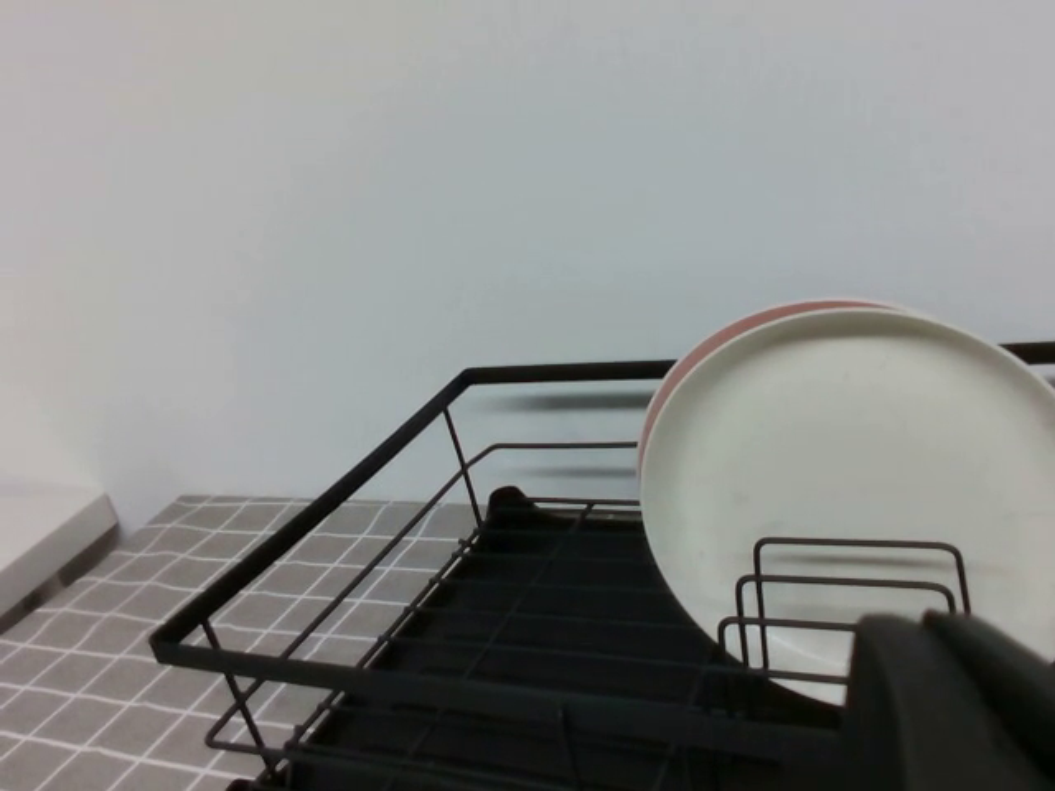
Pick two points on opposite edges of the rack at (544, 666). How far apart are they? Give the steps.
Actual span: about 33.1 cm
Opposite edges: (223, 575), (966, 575)
Span in the image = 966 - 223 = 743 px
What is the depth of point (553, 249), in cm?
61.4
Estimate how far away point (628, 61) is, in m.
0.54
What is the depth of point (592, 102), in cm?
55.8
